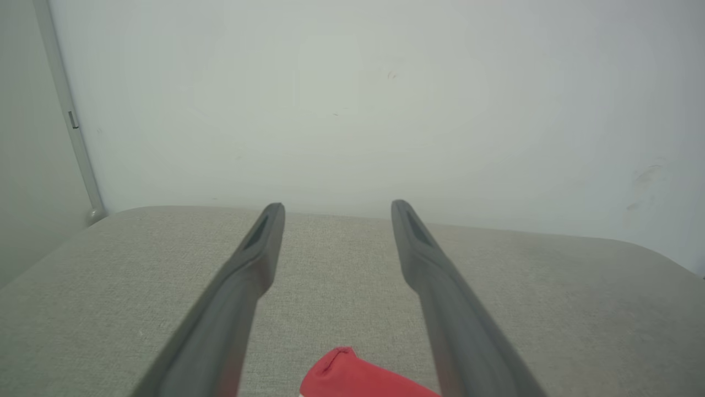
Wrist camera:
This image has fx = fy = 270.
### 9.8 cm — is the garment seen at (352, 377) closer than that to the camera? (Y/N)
N

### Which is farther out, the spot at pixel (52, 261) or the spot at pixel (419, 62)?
For the spot at pixel (52, 261) versus the spot at pixel (419, 62), the deeper object is the spot at pixel (419, 62).

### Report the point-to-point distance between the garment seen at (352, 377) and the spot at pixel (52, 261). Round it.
Going straight from the garment seen at (352, 377) to the spot at pixel (52, 261) covers 41 cm.

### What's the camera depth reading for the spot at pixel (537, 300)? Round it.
The range from the camera to the spot at pixel (537, 300) is 34 cm.

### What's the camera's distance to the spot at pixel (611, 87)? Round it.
The range from the camera to the spot at pixel (611, 87) is 59 cm.

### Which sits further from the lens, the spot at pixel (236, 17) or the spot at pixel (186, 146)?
Of the two, the spot at pixel (186, 146) and the spot at pixel (236, 17), the farther is the spot at pixel (186, 146).

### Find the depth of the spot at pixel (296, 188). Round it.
Looking through the camera, the spot at pixel (296, 188) is about 66 cm away.

